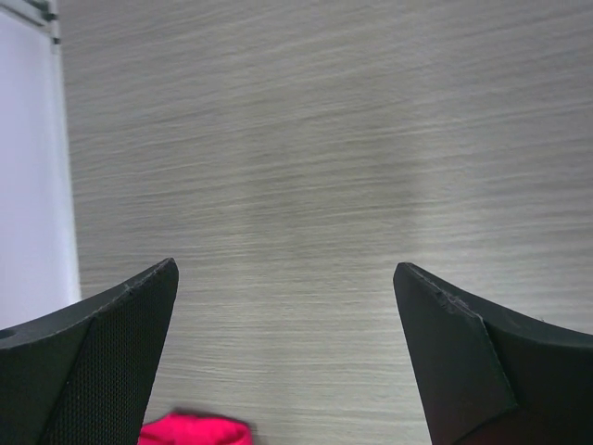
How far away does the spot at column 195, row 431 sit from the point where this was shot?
0.376 m
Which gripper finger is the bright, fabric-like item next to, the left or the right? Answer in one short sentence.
It is next to the left gripper finger.
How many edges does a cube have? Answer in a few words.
Twelve edges
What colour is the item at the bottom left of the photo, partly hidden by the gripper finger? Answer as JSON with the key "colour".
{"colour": "red"}
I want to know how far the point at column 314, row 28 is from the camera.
0.346 m
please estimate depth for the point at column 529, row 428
0.072 m
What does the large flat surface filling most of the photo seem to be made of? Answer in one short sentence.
It seems to be made of wood or a wood-look laminate.
